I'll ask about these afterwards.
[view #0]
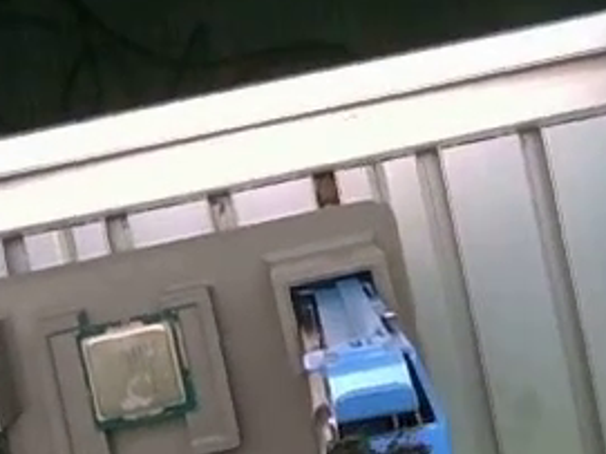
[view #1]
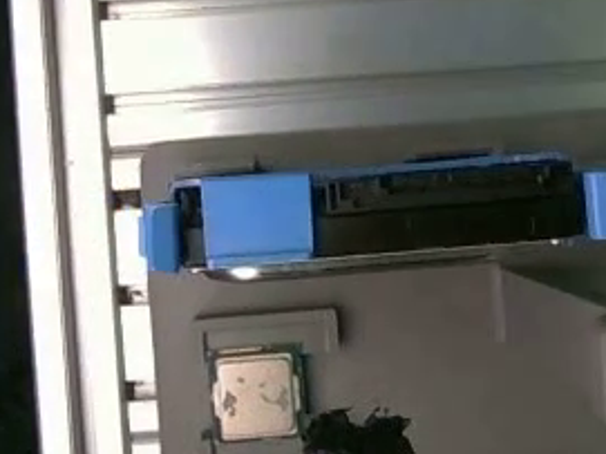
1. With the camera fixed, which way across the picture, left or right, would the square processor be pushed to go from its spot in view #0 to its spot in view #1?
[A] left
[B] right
[B]
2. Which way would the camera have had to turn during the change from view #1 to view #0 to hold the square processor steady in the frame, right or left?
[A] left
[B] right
[A]
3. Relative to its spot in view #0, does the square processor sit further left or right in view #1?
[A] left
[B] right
[B]
